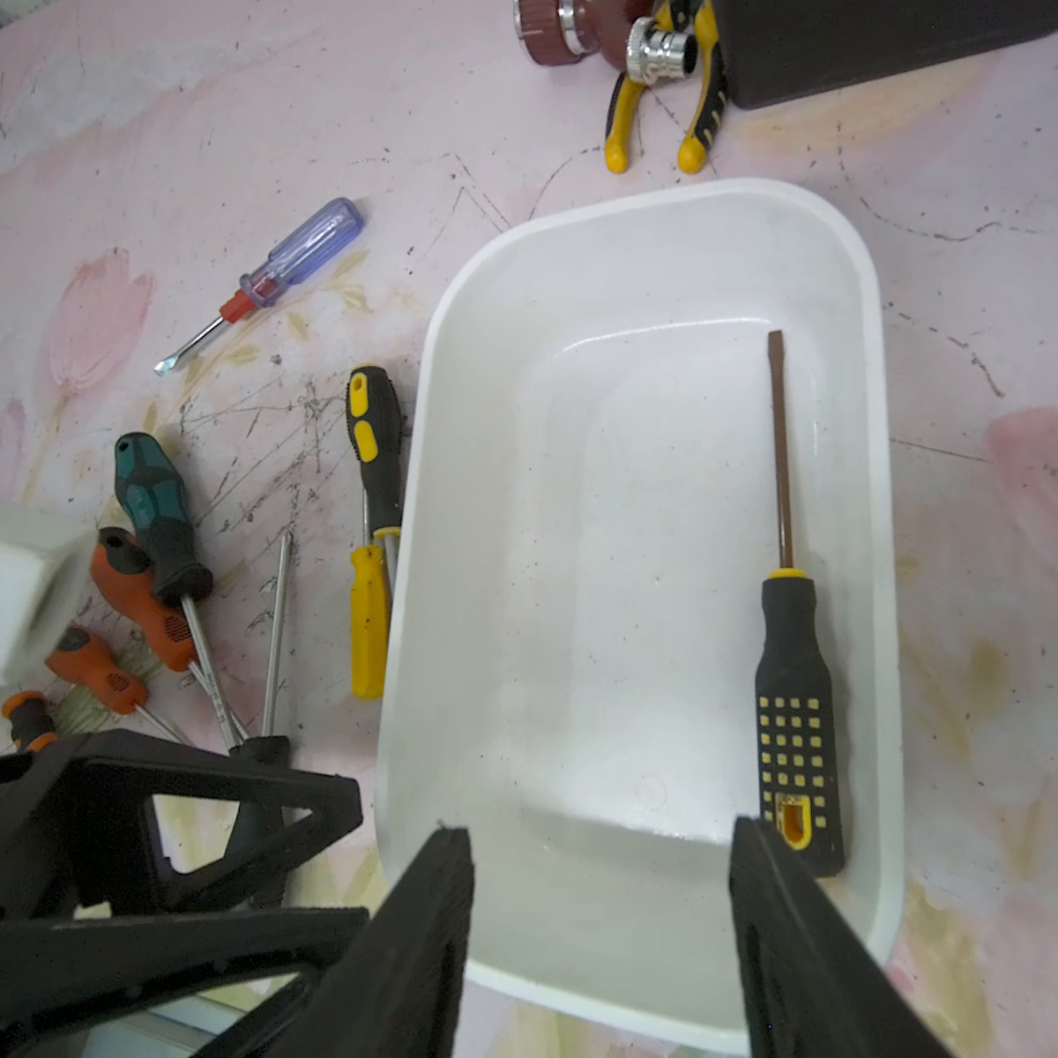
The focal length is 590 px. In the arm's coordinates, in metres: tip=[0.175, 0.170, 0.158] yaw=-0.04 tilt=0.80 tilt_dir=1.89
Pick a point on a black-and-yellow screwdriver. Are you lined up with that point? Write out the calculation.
Black-and-yellow screwdriver: at (793, 681)
Where the gripper would land, going straight down: (727, 765)
Offset right in the picture: about 0.028 m
Offset up in the picture: about 0.028 m
Picture right, in the arm's axes = (cos(yaw), sin(yaw)) = (cos(-0.04), sin(-0.04)) = (0.999, -0.040)
Picture up, in the arm's axes = (-sin(yaw), cos(yaw)) = (0.040, 0.999)
Move = offset right * picture right + offset up * picture up = 0.028 * (0.999, -0.040) + 0.028 * (0.040, 0.999) = (0.029, 0.027) m
Target = tip + move = (0.175, 0.170) + (0.029, 0.027) = (0.204, 0.197) m
Length of the move = sqrt(0.029^2 + 0.027^2) = 0.040 m
Lined up (within 0.02 m)? 0.040 >= 0.02, so no
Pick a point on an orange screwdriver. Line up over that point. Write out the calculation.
Orange screwdriver: at (83, 659)
Where the gripper would land, going straight down: (727, 765)
Offset right in the picture: about -0.362 m
Offset up in the picture: about 0.039 m
Picture right, in the arm's axes = (cos(yaw), sin(yaw)) = (cos(-0.04), sin(-0.04)) = (0.999, -0.040)
Picture up, in the arm's axes = (-sin(yaw), cos(yaw)) = (0.040, 0.999)
Move = offset right * picture right + offset up * picture up = -0.362 * (0.999, -0.040) + 0.039 * (0.040, 0.999) = (-0.360, 0.053) m
Target = tip + move = (0.175, 0.170) + (-0.360, 0.053) = (-0.185, 0.223) m
Length of the move = sqrt((-0.360)^2 + 0.053^2) = 0.364 m
Lined up before moving (within 0.02 m)? 0.364 >= 0.02, so no
